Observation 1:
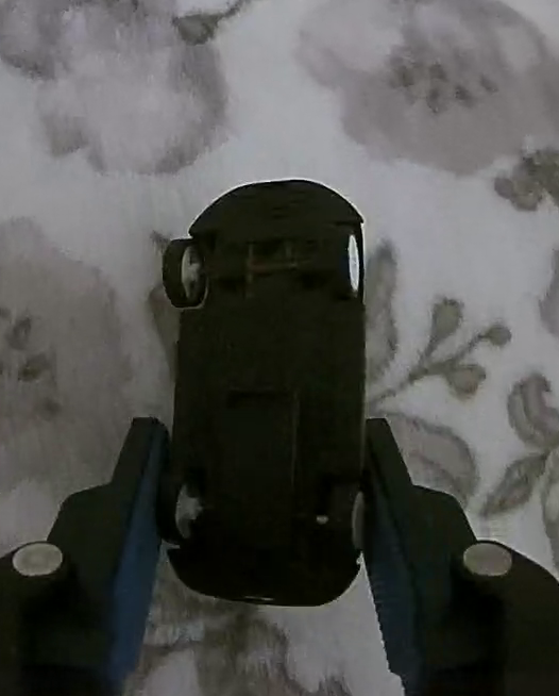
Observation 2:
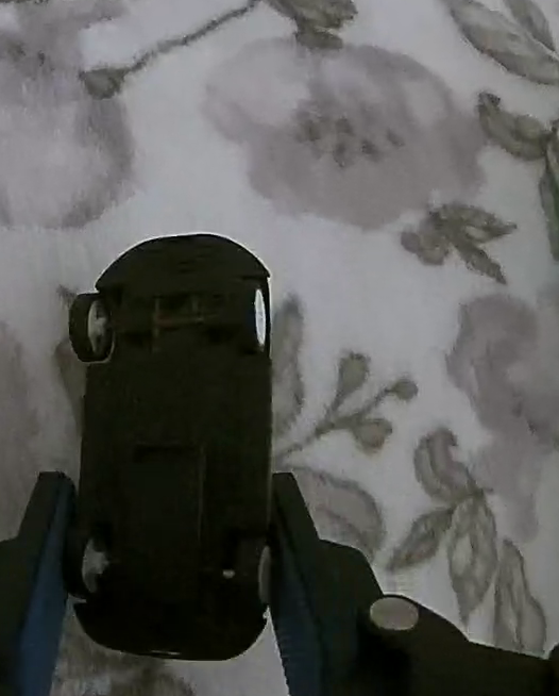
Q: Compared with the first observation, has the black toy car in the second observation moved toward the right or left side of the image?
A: Left.
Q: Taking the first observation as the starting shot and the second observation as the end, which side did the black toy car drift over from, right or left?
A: Right.
